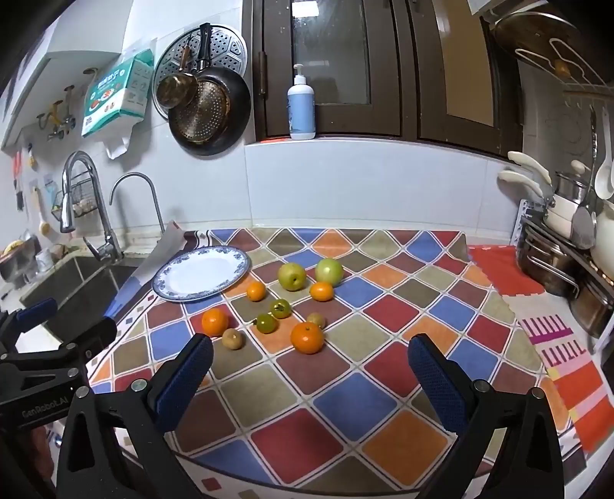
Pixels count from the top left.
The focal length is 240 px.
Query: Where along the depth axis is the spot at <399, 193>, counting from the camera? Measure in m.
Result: 0.501 m, roughly.
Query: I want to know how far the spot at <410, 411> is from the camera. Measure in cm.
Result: It's roughly 20.4 cm from the lens.
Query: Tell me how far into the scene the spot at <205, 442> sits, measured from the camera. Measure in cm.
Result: About 17.4 cm.
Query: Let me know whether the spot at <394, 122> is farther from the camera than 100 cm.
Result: No
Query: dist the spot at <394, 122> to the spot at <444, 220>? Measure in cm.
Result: Around 27.0 cm.
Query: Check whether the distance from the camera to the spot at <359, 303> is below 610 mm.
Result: Yes
